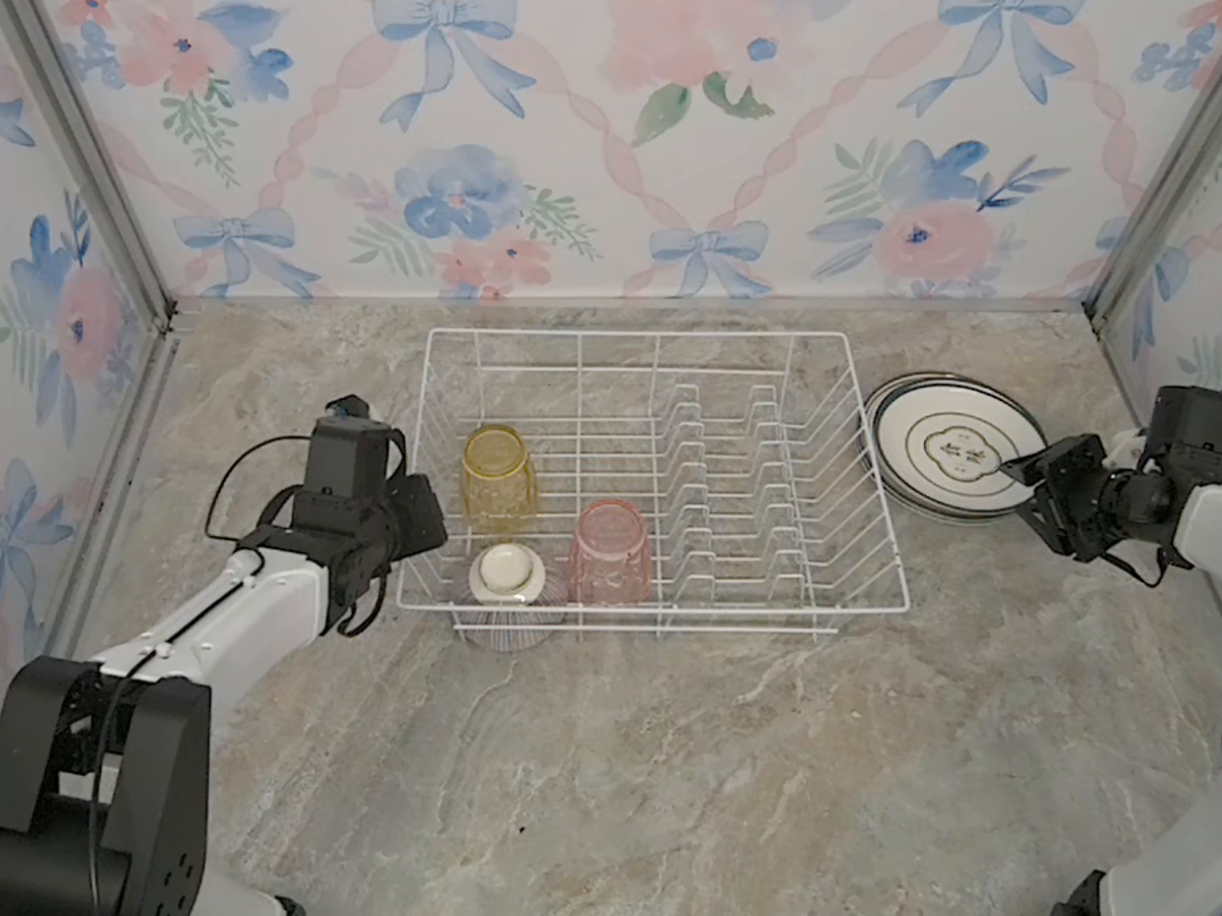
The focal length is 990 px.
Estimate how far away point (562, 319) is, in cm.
121.7
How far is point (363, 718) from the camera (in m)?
0.900
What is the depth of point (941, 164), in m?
1.113
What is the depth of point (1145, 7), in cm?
96.5
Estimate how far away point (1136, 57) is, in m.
1.010
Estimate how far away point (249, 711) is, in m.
0.904
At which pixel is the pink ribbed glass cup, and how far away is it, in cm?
(612, 556), 87.6 cm
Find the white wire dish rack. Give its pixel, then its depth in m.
(618, 483), 1.063 m
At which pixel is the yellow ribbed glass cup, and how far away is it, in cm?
(499, 490), 94.6 cm
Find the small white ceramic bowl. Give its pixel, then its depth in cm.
(501, 572), 90.9 cm
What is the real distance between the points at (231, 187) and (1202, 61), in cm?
104.8
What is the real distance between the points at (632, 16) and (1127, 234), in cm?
65.5
